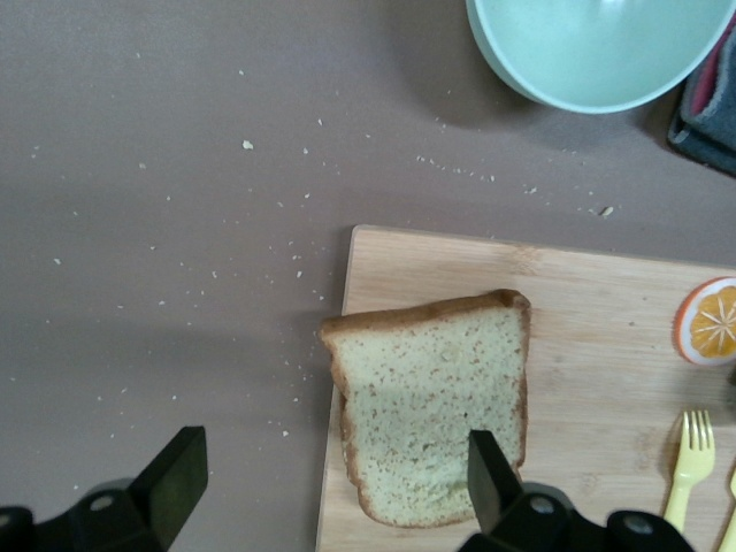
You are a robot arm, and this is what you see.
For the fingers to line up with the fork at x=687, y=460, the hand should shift 219 millimeters right.
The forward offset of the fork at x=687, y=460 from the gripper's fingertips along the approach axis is 115 millimeters.
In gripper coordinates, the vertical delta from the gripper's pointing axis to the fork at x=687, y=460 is 74 millimeters down.
